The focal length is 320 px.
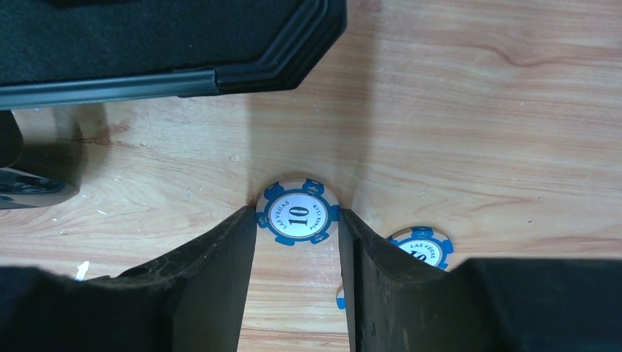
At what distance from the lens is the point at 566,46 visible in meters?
0.11

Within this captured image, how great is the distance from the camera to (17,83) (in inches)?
2.50

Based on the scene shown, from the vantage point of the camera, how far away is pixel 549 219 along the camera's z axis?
0.16 meters

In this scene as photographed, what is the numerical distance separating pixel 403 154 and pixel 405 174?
0.01 meters

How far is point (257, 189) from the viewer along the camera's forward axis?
0.14 metres

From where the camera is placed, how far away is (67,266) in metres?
0.17

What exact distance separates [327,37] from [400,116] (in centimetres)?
7.2

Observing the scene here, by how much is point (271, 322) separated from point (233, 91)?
6.92 inches

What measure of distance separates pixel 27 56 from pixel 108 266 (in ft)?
0.47

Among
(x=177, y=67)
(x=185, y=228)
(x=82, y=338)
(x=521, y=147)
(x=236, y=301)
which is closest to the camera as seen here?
(x=82, y=338)

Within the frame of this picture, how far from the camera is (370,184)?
143 mm

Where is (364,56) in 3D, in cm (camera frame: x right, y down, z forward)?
(2.0, -4.2, 11.2)

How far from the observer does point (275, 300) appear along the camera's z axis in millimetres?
188

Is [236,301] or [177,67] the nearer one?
[177,67]

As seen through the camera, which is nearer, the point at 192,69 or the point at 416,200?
the point at 192,69

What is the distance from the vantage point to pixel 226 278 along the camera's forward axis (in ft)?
0.32

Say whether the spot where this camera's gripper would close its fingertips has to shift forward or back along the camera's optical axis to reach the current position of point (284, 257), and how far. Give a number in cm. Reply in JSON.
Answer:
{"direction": "forward", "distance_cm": 1.9}

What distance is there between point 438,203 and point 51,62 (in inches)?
5.81

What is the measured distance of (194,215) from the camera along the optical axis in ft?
0.50

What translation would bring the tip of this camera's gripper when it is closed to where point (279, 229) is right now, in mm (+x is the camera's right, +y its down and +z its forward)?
(-8, 8, 1)

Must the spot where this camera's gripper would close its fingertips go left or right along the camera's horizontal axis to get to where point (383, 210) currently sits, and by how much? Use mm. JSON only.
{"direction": "right", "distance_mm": 42}

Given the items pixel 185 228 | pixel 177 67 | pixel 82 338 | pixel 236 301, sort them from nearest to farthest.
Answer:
pixel 82 338 < pixel 177 67 < pixel 236 301 < pixel 185 228

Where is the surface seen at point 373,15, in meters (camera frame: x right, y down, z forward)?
(0.022, -0.053, 0.105)

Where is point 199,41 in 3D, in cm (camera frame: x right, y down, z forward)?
(-2.1, -2.6, 6.0)

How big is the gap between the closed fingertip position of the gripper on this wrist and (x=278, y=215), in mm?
8

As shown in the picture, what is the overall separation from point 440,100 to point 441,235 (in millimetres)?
71

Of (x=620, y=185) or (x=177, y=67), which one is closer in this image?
(x=177, y=67)
